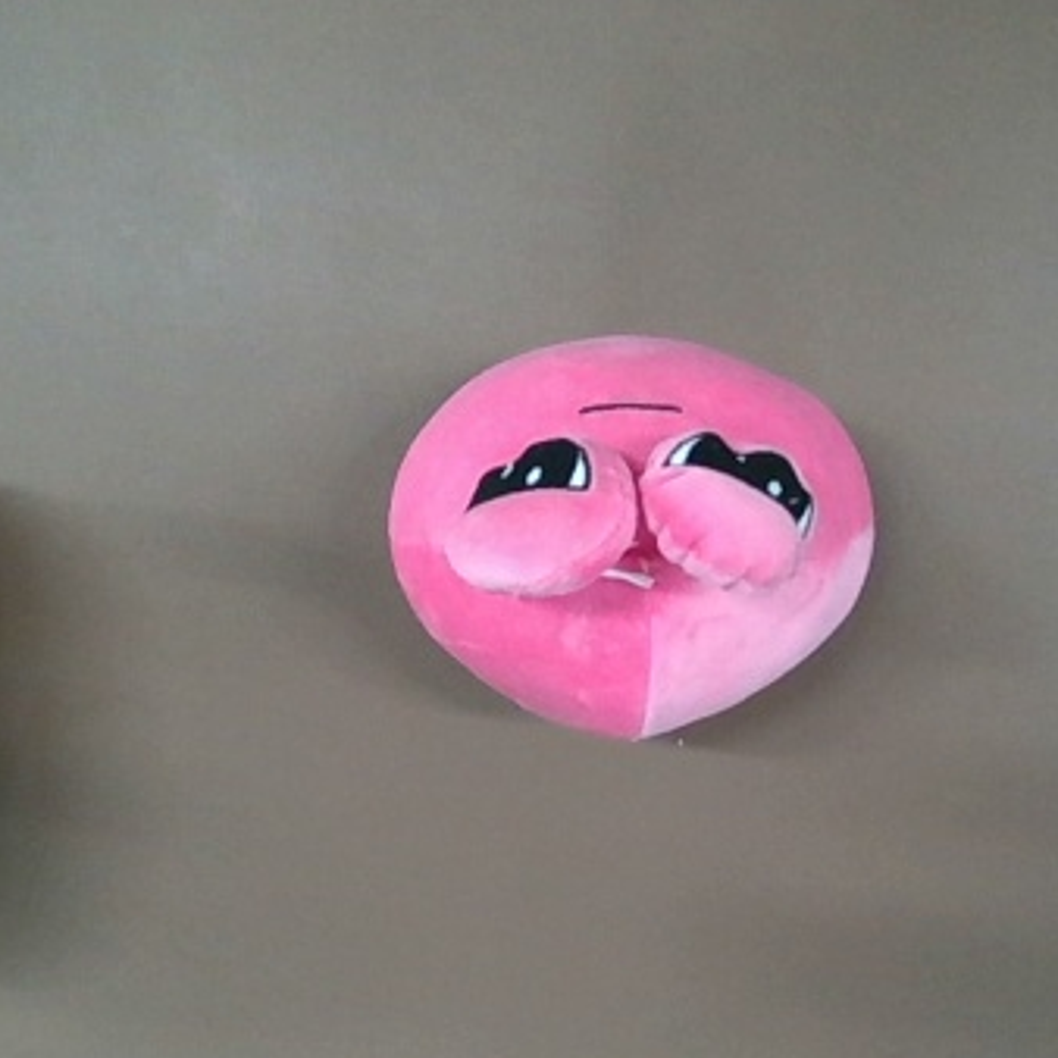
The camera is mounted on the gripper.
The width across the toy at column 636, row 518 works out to 15.6 cm.
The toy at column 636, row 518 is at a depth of 37.9 cm.
